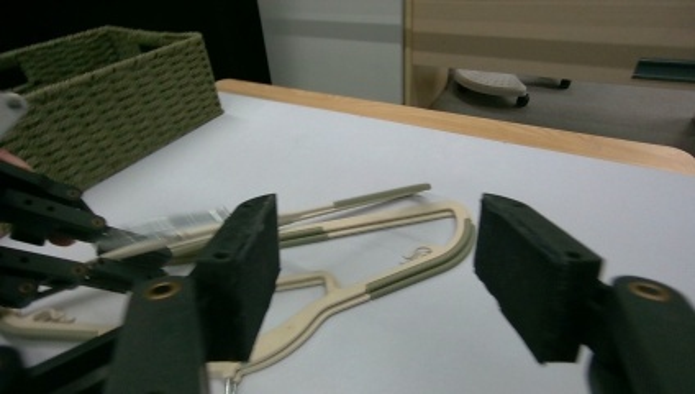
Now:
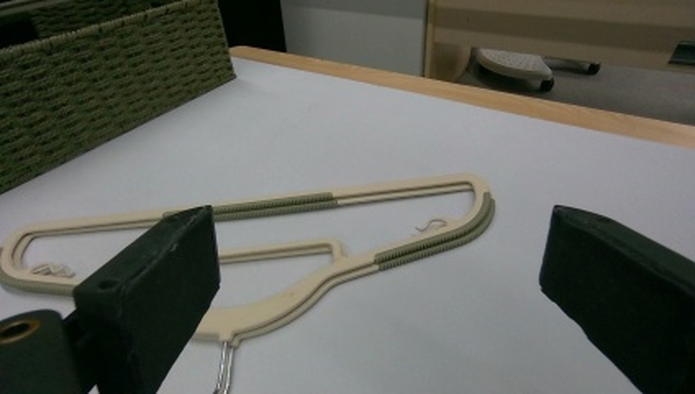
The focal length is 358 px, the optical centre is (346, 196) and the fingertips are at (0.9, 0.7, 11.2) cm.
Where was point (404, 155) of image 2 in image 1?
[388, 185]
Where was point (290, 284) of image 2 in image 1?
[288, 318]
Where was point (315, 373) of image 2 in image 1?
out of view
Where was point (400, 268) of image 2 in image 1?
[390, 296]
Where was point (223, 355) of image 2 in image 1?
[226, 390]
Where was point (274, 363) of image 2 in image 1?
out of view
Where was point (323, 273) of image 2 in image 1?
[318, 305]
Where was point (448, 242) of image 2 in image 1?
[434, 268]
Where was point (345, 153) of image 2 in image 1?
[333, 186]
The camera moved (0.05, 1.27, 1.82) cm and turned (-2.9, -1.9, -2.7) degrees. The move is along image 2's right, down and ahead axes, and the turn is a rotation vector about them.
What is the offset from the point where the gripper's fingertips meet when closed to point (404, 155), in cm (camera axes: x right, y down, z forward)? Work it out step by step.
In image 1: (388, 185)
Lens distortion: small
Corrected for the turn = (388, 185) rotated by (2.9, 1.9, 2.7) degrees = (401, 169)
Disparity in y = 169 - 155 = 14 px
Pixels from centre = 169 - 196 = -27 px
Depth = (focal length × move down - pixels from centre × move ahead) / disparity = (358 × 1.27 - (-27) × 1.82) / 14 = (454.66 - (-49.14)) / 14 = 503.8 / 14 = 36.0 cm
Right of the camera = (x - centre x) × depth / focal length = (404 - 346) × 36.0 / 358 = 5.8 cm
Down from the camera = (y - centre y) × depth / focal length = (155 - 196) × 36.0 / 358 = -4.1 cm
Offset = (right, down, depth) - fingertips = (5.8, -4.1, 36.0) - (0.9, 0.7, 11.2) = (4.9, -4.8, 24.8) cm
Between the fingers? no
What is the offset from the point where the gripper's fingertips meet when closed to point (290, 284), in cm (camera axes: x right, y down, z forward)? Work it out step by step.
In image 1: (288, 318)
Lens distortion: small
Corrected for the turn = (288, 318) rotated by (2.9, 1.9, 2.7) degrees = (296, 295)
Disparity in y = 295 - 284 = 11 px
Pixels from centre = 295 - 196 = 99 px
Depth = (focal length × move down - pixels from centre × move ahead) / disparity = (358 × 1.27 - 99 × 1.82) / 11 = (454.66 - 180.18) / 11 = 274.48 / 11 = 25.0 cm
Right of the camera = (x - centre x) × depth / focal length = (290 - 346) × 25.0 / 358 = -3.9 cm
Down from the camera = (y - centre y) × depth / focal length = (284 - 196) × 25.0 / 358 = 6.1 cm
Offset = (right, down, depth) - fingertips = (-3.9, 6.1, 25.0) - (0.9, 0.7, 11.2) = (-4.8, 5.4, 13.8) cm
Between the fingers? no
